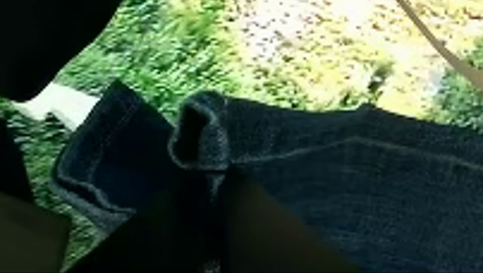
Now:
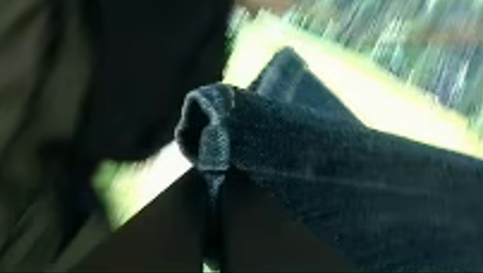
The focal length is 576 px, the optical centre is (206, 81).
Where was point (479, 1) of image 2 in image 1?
out of view
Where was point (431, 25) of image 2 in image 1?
out of view
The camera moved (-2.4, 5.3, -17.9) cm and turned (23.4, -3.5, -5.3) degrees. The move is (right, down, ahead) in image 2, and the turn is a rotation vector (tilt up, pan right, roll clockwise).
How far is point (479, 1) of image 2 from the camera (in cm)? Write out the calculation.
Match in image 1: out of view, so can't triangulate
Depth by eye ≈ 44.0 cm
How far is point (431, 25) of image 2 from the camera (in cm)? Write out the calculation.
Match in image 1: out of view, so can't triangulate
Depth by eye ≈ 44.6 cm
